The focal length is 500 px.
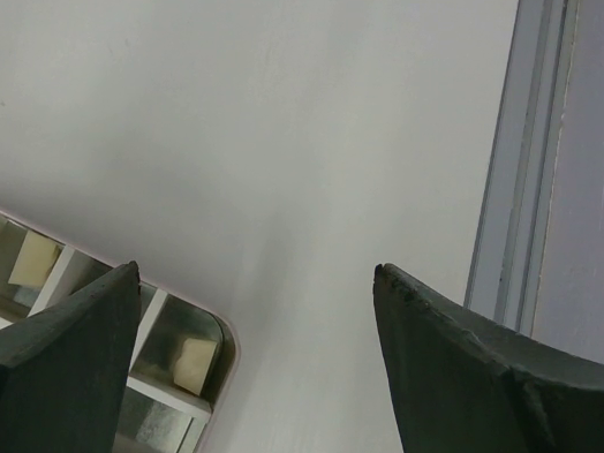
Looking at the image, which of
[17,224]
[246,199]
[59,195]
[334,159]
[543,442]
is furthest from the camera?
[334,159]

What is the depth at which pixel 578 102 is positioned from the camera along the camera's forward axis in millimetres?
427

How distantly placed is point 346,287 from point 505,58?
0.216 meters

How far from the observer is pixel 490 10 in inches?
15.08

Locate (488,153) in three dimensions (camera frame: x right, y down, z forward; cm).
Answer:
(13.0, -5.1, 36.2)

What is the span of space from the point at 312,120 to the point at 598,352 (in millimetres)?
241

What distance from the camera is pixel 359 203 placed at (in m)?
0.324

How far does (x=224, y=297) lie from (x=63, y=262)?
0.321ft

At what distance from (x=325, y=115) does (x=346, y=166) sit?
36mm

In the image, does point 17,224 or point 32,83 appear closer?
point 17,224

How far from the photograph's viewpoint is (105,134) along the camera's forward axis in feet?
0.919

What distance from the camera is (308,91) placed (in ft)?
1.066

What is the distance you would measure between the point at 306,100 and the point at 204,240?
11.3 cm

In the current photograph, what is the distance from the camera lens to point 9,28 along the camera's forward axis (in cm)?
27.2

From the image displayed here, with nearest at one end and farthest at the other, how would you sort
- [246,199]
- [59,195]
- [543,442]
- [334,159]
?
[543,442], [59,195], [246,199], [334,159]

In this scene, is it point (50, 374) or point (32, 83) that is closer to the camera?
point (50, 374)

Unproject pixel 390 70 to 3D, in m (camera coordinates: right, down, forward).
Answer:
(0.060, -0.107, 0.347)

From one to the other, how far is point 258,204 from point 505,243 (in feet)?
0.623

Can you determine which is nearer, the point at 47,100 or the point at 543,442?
the point at 543,442

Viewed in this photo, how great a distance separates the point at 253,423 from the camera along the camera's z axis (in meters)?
0.282

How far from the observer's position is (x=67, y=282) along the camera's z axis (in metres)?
0.223

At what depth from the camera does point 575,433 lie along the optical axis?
0.057 m

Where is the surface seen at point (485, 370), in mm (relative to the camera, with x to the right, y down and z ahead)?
(28, 22, 78)
